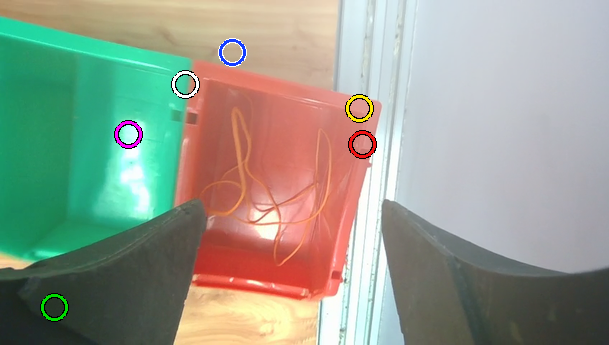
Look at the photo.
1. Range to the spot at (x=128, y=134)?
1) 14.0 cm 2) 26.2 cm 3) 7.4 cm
2
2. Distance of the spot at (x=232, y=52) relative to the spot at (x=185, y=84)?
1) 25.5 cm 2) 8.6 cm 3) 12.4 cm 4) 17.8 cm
2
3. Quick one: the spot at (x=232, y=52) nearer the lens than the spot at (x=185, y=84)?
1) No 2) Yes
1
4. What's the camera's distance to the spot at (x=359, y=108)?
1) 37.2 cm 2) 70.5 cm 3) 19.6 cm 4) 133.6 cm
3
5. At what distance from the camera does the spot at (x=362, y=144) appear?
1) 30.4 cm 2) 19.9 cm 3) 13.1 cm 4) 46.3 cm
2
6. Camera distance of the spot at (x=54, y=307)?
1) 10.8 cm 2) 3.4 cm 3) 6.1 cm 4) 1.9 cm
3
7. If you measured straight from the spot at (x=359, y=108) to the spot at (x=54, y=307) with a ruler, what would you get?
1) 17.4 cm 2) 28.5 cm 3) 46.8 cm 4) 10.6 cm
1
